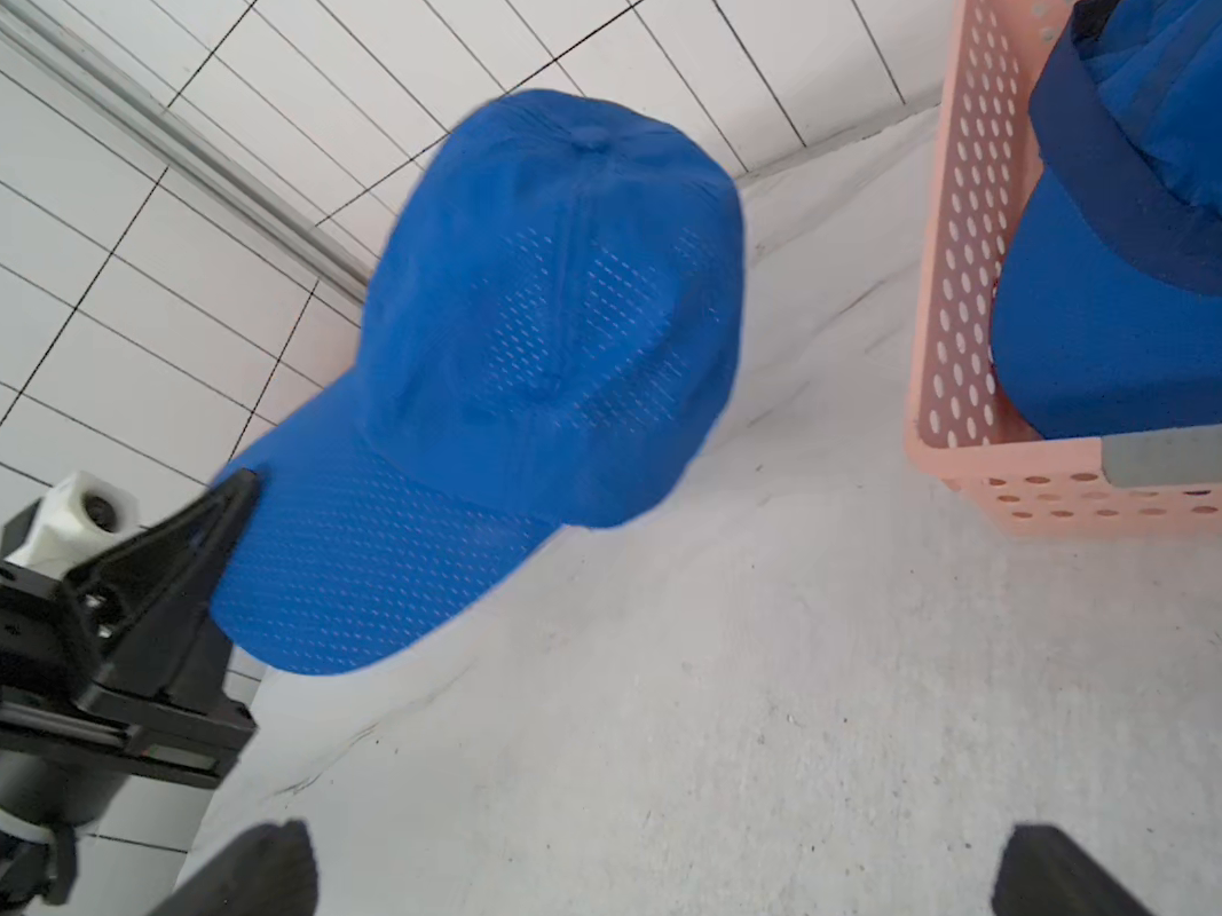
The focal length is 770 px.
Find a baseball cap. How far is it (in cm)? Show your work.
Position in the image: (525, 405)
Edge pixels: (318, 673), (681, 133)
Apparent span = √((681 − 318)² + (673 − 133)²) = 651 px
Physical span ≈ 20.6 cm
Depth = focal length × physical span / apparent span = 770 × 20.6 / 651 = 24.4 cm
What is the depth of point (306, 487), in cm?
26.5
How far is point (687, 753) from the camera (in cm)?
38.0
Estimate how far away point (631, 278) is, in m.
0.230
